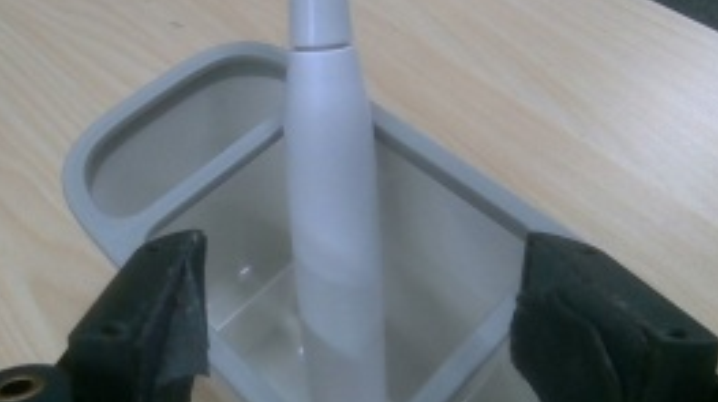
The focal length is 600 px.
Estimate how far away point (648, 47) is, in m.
0.325
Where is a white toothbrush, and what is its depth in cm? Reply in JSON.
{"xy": [334, 220], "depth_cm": 15.3}
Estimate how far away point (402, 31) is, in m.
0.341
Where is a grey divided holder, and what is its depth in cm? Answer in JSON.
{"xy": [140, 138], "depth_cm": 16.9}
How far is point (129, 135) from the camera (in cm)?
16.7
